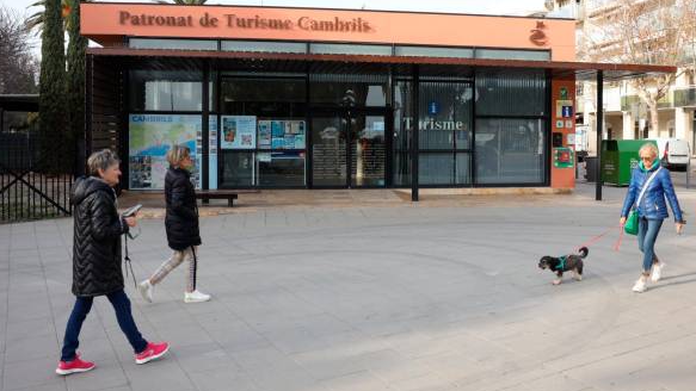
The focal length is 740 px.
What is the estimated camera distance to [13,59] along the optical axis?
30.7m

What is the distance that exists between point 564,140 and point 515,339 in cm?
1460

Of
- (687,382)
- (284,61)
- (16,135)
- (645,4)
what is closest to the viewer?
(687,382)

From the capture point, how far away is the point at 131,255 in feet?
34.1

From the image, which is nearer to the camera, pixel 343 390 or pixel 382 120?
pixel 343 390

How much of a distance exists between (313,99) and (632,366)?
14.7m

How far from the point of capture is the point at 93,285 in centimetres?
516

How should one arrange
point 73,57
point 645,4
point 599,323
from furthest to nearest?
point 645,4, point 73,57, point 599,323

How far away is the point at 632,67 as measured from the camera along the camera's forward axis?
16488 millimetres

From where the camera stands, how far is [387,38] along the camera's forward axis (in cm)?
2001

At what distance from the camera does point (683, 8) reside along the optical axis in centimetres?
3461

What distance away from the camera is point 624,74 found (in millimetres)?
18348

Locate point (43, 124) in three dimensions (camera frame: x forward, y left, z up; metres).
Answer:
(30.30, 12.23, 2.86)

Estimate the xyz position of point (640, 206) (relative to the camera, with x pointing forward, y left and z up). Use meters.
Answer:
(7.76, -3.09, -0.12)

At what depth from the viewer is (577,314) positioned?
668cm

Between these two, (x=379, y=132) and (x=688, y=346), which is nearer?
(x=688, y=346)

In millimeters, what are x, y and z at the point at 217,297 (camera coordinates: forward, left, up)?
(7597, 1320, -1037)

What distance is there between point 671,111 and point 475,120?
136ft

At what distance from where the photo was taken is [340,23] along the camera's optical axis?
19796mm

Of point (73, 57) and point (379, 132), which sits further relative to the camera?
point (73, 57)

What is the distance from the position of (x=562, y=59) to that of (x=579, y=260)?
44.4ft

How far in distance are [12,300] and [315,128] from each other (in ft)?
39.7

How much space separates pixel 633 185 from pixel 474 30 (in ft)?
43.1
